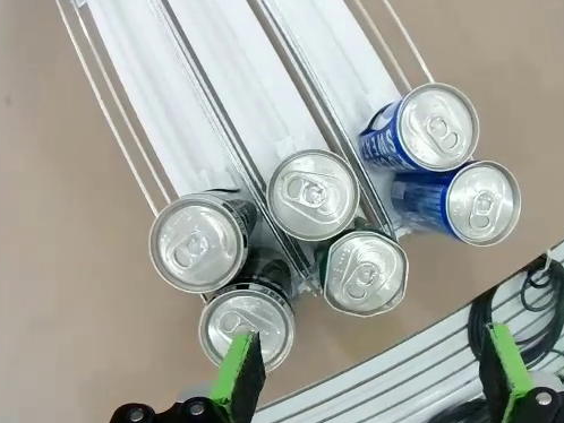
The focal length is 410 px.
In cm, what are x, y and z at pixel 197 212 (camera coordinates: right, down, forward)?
(-4.6, 0.0, 22.2)

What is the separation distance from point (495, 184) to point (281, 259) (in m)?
0.19

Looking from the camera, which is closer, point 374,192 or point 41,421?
point 374,192

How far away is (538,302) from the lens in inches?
19.99

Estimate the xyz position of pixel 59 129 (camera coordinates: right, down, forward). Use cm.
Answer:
(-22.3, -8.1, 36.5)

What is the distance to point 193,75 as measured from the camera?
0.35 metres

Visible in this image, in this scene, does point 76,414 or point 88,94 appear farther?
point 76,414

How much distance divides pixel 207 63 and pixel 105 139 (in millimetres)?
120

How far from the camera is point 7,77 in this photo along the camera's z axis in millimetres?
362

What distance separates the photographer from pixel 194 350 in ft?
1.25

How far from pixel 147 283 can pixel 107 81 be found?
7.77 inches

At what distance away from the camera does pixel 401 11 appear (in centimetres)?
35.1

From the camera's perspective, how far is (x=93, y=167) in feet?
1.21

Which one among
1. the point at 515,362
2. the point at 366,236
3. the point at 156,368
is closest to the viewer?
the point at 515,362

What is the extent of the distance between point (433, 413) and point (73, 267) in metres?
0.52

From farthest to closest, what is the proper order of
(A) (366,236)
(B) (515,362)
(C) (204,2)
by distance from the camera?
(C) (204,2) → (A) (366,236) → (B) (515,362)

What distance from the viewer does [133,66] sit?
1.152ft

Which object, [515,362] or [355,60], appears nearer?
[515,362]

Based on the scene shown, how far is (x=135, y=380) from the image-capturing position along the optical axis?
38.7 cm

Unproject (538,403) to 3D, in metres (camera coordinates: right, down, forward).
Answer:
(0.063, 0.048, 0.081)

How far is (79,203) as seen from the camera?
371 millimetres

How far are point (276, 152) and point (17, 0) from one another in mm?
353

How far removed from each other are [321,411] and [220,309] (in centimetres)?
39.5
